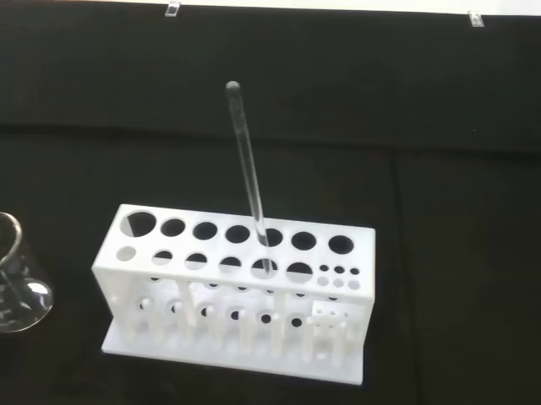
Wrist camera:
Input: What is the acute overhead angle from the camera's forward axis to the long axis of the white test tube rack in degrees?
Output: around 81 deg
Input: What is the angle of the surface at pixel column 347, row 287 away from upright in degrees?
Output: around 87 deg
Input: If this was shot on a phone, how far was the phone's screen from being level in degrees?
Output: around 42 deg
